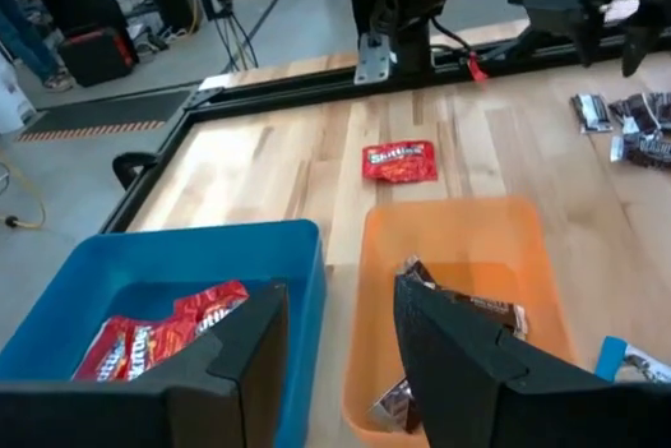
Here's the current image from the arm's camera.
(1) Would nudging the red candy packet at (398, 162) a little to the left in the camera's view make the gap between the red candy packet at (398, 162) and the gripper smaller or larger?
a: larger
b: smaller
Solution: b
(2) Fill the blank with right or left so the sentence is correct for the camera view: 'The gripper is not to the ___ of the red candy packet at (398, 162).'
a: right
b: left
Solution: a
